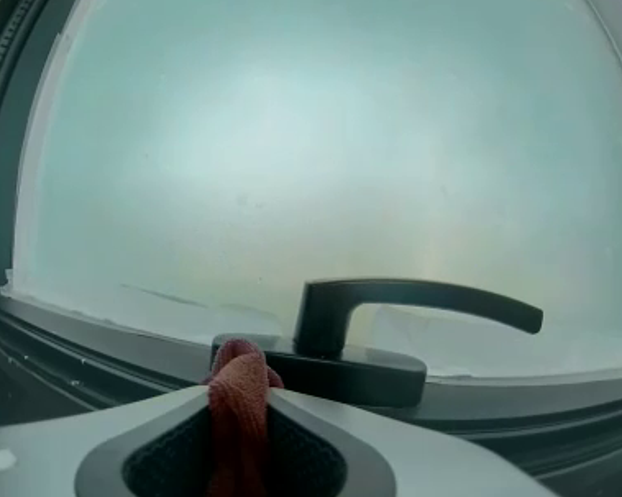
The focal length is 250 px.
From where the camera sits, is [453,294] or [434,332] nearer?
[453,294]

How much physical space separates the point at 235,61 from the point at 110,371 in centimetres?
24.4

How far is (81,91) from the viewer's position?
0.602ft

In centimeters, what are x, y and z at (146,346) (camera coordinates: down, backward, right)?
(6.9, -13.9, -11.1)

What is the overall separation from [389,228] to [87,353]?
0.212 m

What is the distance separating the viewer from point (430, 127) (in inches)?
6.47

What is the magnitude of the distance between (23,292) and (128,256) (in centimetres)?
19.7

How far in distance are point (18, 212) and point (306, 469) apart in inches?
15.73

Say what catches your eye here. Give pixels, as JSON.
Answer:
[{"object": "black window handle", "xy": [409, 296]}]

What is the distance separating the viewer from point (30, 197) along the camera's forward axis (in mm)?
178

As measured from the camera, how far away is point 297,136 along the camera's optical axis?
0.166 metres

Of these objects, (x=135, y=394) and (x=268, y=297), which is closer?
(x=135, y=394)

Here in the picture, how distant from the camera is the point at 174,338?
0.156 meters

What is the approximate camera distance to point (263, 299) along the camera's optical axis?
15.8cm

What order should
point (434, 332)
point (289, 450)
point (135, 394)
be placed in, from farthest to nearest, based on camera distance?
point (434, 332) > point (135, 394) > point (289, 450)

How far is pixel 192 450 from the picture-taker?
62 mm

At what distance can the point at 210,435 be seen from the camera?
2.86 inches

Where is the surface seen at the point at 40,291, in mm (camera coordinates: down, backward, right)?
(43, -169, -295)
